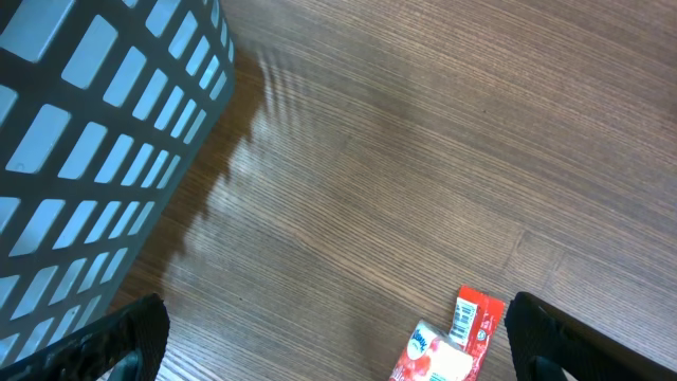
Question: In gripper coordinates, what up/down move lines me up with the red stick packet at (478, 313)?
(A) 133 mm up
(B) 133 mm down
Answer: B

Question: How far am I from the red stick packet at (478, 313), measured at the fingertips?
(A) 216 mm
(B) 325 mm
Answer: A

